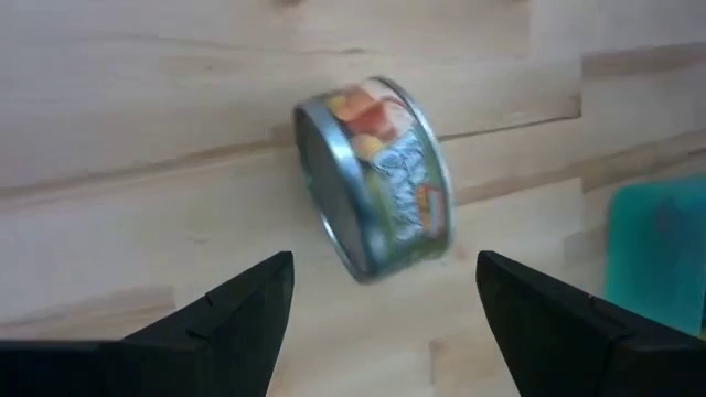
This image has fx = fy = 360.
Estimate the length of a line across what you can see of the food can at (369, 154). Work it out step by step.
Physical span ≈ 7.1 cm
Endpoints: (345, 87), (409, 265)
Apparent span = √((409 − 345)² + (265 − 87)²) = 189 px
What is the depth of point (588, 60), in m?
0.249
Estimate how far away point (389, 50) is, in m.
0.198
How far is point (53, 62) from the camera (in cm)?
14.8
